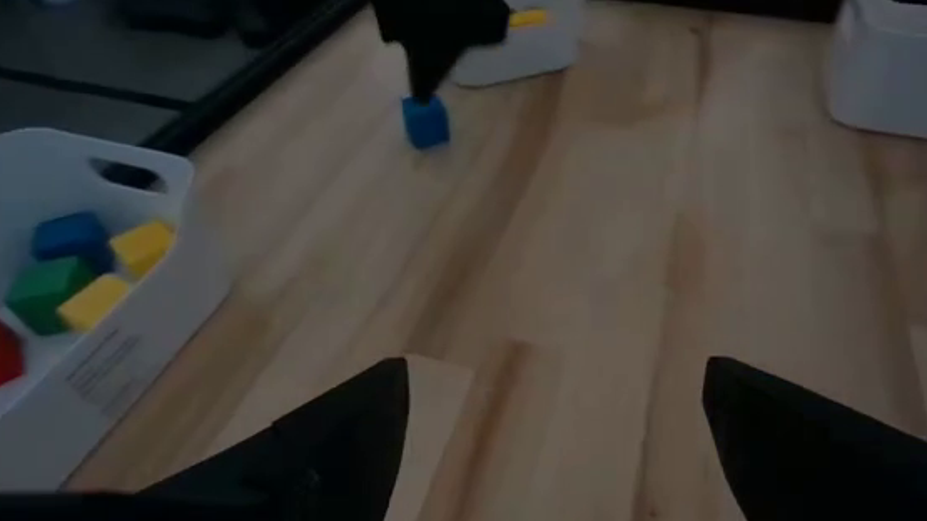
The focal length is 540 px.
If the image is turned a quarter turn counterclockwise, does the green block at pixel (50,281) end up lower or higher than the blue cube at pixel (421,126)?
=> Lower
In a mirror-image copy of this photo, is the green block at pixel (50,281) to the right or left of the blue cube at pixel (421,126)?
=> Right
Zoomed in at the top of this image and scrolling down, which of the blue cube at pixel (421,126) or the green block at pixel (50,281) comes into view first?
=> The blue cube
